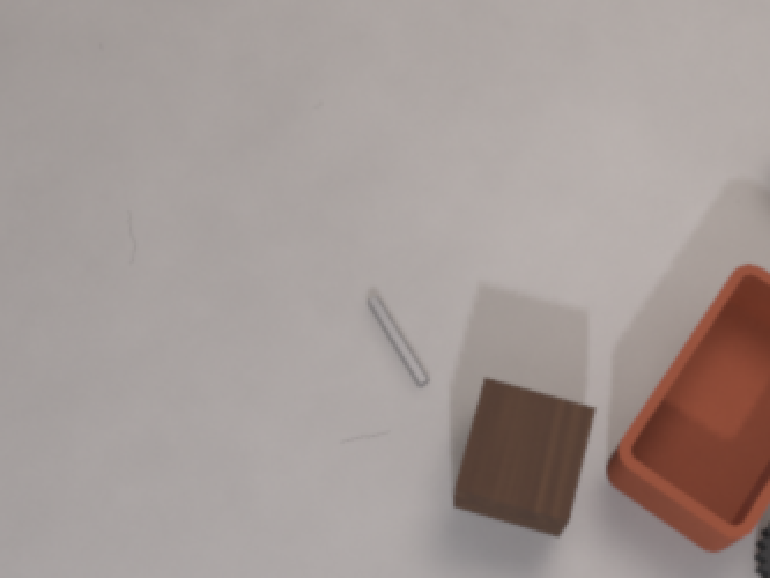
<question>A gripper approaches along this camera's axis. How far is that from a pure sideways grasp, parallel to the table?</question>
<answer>72°</answer>
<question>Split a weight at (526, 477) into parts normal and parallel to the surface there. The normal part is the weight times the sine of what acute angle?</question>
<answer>90°</answer>
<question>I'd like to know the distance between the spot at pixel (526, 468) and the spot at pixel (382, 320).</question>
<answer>11 cm</answer>
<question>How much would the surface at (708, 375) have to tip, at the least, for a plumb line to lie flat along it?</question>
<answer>90°</answer>
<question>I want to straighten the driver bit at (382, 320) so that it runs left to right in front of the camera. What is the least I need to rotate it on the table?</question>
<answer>59°</answer>
